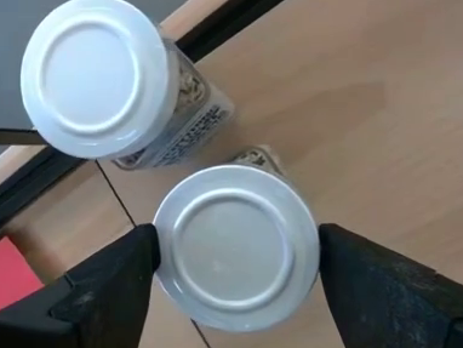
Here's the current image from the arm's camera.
Distance, please: fingertips to the white-lidded spice jar. Answer: around 0.3 in
